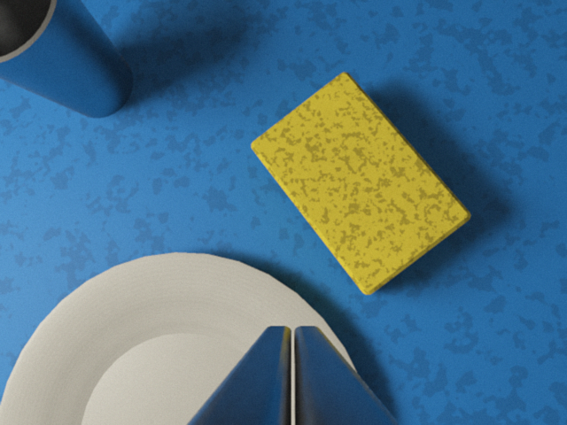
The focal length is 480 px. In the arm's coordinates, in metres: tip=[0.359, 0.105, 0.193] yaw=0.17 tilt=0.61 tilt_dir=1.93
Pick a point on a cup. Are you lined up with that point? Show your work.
Cup: at (62, 56)
Spot straight below the gripper: (331, 307)
Error right in the image ≈ -0.136 m
Error up in the image ≈ 0.134 m
Image right, in the arm's axes = (cos(yaw), sin(yaw)) = (cos(0.17), sin(0.17)) = (0.986, 0.169)
Image up, in the arm's axes = (-sin(yaw), cos(yaw)) = (-0.169, 0.986)
Move = error right × image right + error up × image up = -0.136 × (0.986, 0.169) + 0.134 × (-0.169, 0.986) = (-0.157, 0.109) m
Target = tip + move = (0.359, 0.105) + (-0.157, 0.109) = (0.202, 0.214) m
Distance to move = √((-0.157)² + 0.109²) = 0.191 m
Lined up (within 0.02 m)? 0.191 ≥ 0.02, so no
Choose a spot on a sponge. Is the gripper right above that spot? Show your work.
Sponge: at (359, 183)
Spot straight below the gripper: (331, 307)
Error right in the image ≈ 0.019 m
Error up in the image ≈ 0.068 m
Image right, in the arm's axes = (cos(yaw), sin(yaw)) = (cos(0.17), sin(0.17)) = (0.986, 0.169)
Image up, in the arm's axes = (-sin(yaw), cos(yaw)) = (-0.169, 0.986)
Move = error right × image right + error up × image up = 0.019 × (0.986, 0.169) + 0.068 × (-0.169, 0.986) = (0.007, 0.070) m
Target = tip + move = (0.359, 0.105) + (0.007, 0.070) = (0.366, 0.175) m
Distance to move = √(0.007² + 0.070²) = 0.070 m
Lined up (within 0.02 m)? 0.070 ≥ 0.02, so no
